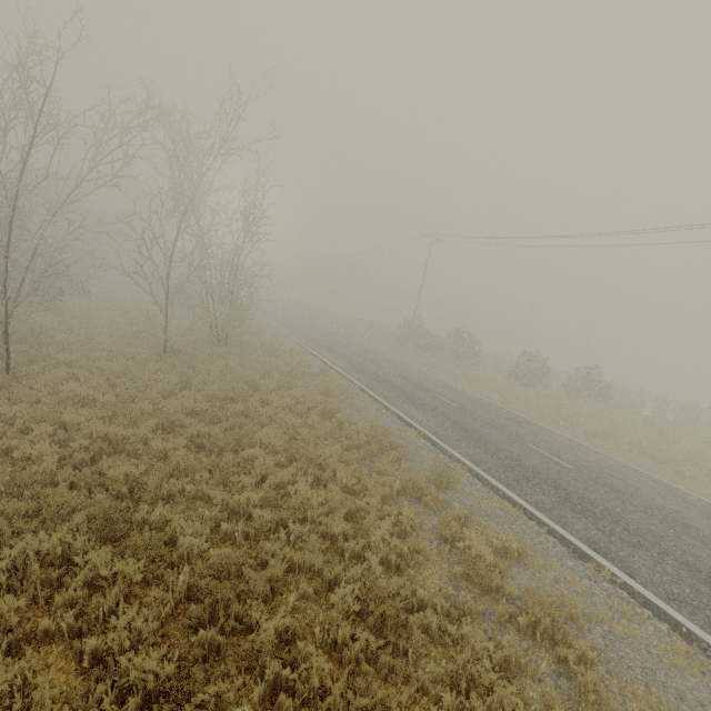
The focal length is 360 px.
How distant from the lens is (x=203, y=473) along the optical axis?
7980mm

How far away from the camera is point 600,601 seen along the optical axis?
638cm

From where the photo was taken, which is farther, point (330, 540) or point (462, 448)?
point (462, 448)

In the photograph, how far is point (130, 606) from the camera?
4.71 metres

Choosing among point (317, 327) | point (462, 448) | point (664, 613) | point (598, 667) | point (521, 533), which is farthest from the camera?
point (317, 327)

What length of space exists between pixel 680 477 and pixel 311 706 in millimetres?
15864

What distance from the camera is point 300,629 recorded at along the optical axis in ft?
16.4

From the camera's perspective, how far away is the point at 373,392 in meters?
17.2

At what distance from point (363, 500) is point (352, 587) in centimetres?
222

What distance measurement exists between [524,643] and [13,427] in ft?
37.9

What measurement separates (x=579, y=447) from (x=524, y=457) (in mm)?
3993

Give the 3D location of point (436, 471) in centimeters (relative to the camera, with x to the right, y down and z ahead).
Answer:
(211, 304, 931)

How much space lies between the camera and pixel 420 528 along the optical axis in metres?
7.62

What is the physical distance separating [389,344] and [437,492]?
2928cm

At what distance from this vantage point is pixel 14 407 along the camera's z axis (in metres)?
9.16

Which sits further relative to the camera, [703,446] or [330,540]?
[703,446]

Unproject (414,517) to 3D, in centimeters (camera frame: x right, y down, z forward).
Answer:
(127, 345, 758)

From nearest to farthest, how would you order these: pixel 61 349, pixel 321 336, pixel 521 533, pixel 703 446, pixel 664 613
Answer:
pixel 664 613 → pixel 521 533 → pixel 61 349 → pixel 703 446 → pixel 321 336

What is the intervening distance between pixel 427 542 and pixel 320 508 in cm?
227

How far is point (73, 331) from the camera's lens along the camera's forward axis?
19.3 meters

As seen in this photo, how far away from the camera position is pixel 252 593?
211 inches

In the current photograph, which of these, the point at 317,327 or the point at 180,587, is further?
the point at 317,327
